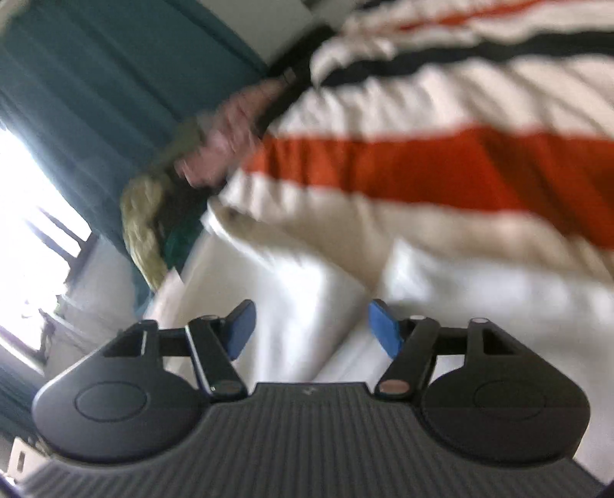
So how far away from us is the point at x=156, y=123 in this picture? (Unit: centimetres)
130.1
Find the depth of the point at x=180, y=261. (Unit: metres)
1.027
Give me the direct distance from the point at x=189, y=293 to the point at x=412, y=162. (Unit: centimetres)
23.5
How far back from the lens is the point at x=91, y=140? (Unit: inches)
43.2
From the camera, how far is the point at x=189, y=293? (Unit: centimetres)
24.6
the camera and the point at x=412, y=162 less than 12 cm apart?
no
